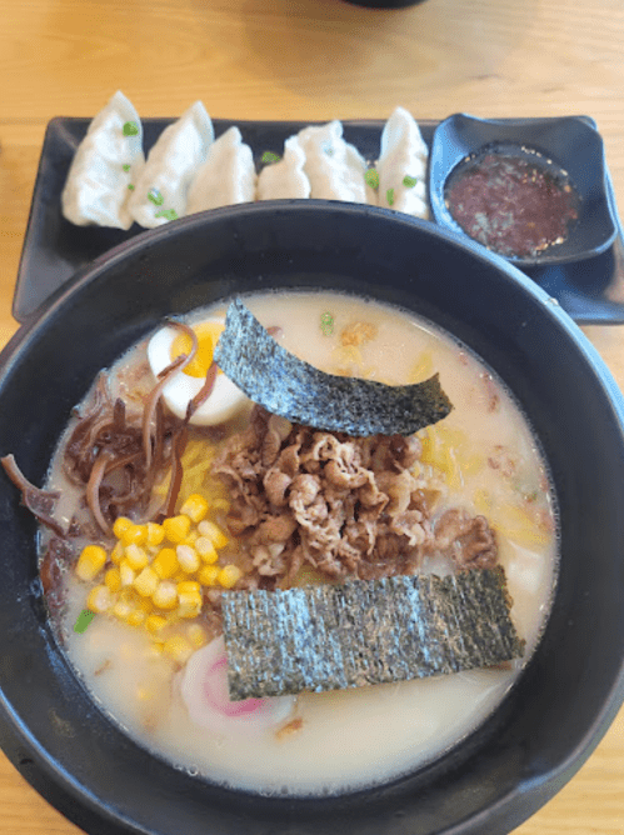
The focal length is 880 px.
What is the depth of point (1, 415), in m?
0.333
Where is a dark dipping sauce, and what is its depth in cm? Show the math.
Pixel: (512, 201)
Edges: (447, 185), (577, 218)
Apparent size = √((577 − 447)² + (218 − 185)²) = 134 px
True size ≈ 6.7 cm
Depth = focal length × true size ÷ apparent size = 880 × 6.7 ÷ 134 = 44.0 cm
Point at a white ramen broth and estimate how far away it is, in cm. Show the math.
Pixel: (333, 719)
Edges: (164, 756), (487, 370)
Apparent size = √((487 − 164)² + (756 − 370)²) = 503 px
True size ≈ 19.9 cm
Depth = focal length × true size ÷ apparent size = 880 × 19.9 ÷ 503 = 34.8 cm
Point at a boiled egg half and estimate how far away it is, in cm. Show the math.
Pixel: (195, 374)
Edges: (168, 326), (223, 421)
Apparent size = √((223 − 168)² + (421 − 326)²) = 110 px
True size ≈ 4.7 cm
Depth = focal length × true size ÷ apparent size = 880 × 4.7 ÷ 110 = 37.6 cm
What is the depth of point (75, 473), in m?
0.363
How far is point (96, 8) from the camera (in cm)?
50.9
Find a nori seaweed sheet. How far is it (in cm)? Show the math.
Pixel: (365, 631)
Edges: (228, 649), (508, 616)
Apparent size = √((508 − 228)² + (649 − 616)²) = 282 px
True size ≈ 10.3 cm
Depth = focal length × true size ÷ apparent size = 880 × 10.3 ÷ 282 = 32.1 cm
